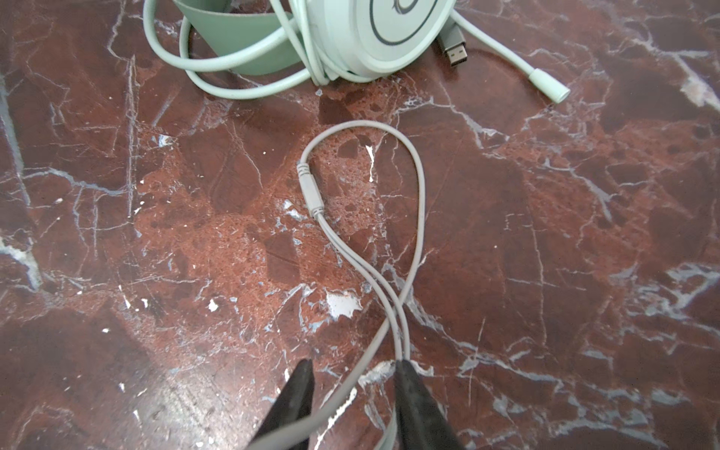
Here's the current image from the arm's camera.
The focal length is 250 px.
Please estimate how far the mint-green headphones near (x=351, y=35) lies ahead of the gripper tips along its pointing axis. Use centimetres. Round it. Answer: 11
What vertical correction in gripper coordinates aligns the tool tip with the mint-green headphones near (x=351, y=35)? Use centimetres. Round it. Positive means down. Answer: -11
